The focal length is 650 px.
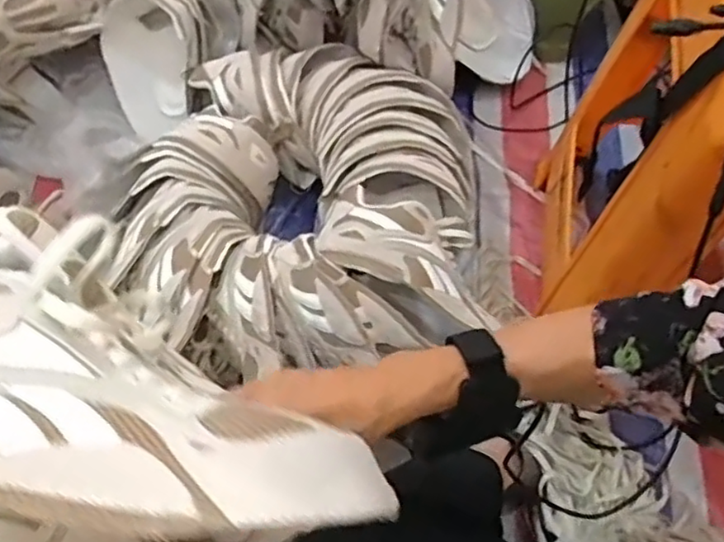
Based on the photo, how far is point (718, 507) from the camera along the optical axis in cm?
73.3

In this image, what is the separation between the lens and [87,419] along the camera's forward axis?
0.901 ft

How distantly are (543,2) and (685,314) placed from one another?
934mm

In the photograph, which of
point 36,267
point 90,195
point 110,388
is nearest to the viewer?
point 110,388

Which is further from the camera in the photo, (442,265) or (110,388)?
(442,265)

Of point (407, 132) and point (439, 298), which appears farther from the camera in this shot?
point (407, 132)

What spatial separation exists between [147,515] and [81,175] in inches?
29.70

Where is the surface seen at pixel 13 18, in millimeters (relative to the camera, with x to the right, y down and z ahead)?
(-430, -312, 830)

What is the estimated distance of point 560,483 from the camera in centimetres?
71.3

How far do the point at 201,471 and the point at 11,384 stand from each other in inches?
3.45

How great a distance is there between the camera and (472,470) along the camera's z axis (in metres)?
0.523

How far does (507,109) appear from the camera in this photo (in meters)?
0.991

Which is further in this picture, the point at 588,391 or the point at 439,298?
the point at 439,298

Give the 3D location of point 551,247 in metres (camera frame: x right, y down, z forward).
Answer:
(0.228, -0.027, 0.781)

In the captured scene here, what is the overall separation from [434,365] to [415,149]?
44.1 cm

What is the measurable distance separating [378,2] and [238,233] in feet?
1.091

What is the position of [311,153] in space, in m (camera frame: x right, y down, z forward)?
(-0.067, -0.155, 0.878)

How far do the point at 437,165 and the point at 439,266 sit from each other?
0.133 meters

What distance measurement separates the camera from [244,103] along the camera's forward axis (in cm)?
85.6

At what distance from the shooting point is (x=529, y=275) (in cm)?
88.6

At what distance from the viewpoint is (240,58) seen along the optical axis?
87.5cm

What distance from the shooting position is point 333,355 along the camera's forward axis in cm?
69.4

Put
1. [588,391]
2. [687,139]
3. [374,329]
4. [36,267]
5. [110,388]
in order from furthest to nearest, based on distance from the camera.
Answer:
1. [374,329]
2. [687,139]
3. [588,391]
4. [36,267]
5. [110,388]
